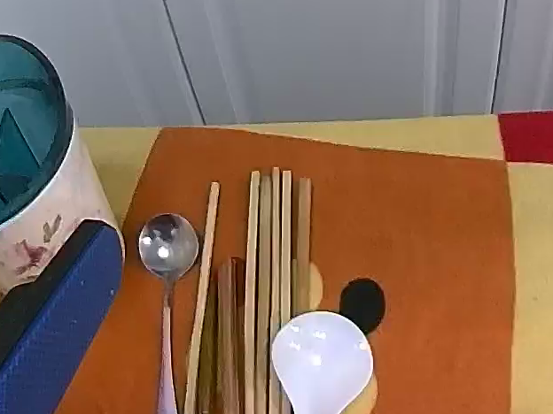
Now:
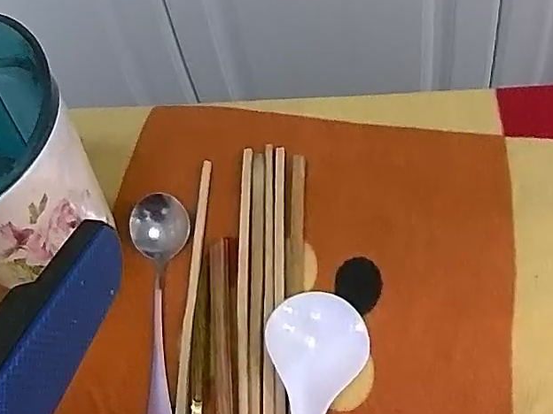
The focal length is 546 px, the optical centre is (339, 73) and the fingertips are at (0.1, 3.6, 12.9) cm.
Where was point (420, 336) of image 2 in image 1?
[422, 352]
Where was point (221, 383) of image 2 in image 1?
[228, 398]
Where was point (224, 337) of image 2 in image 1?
[231, 354]
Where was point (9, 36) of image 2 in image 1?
[22, 58]
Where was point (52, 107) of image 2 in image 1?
[67, 130]
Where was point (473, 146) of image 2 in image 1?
[475, 170]
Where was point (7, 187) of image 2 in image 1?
[22, 207]
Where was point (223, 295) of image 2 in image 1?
[231, 314]
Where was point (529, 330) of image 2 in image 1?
[529, 342]
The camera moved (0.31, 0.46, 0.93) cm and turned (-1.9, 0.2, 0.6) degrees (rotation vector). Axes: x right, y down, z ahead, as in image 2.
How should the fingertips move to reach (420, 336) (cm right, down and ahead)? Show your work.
In image 1: (422, 352)
Lens distortion: too large to triangulate
Depth by eye ≈ 26.4 cm
Right of the camera ≈ 4.3 cm
Down from the camera ≈ 14.0 cm
From the fingertips = (right, down, depth) − fingertips = (4.3, 14.0, 26.4) − (0.1, 3.6, 12.9) = (4.2, 10.4, 13.5) cm
If I closed now, would that point be between the fingertips? no
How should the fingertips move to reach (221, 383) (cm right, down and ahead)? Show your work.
In image 1: (228, 398)
Lens distortion: too large to triangulate
Depth by eye ≈ 24.1 cm
Right of the camera ≈ -6.0 cm
Down from the camera ≈ 15.8 cm
From the fingertips = (right, down, depth) − fingertips = (-6.0, 15.8, 24.1) − (0.1, 3.6, 12.9) = (-6.1, 12.2, 11.2) cm
If I closed now, would that point be between the fingertips? no
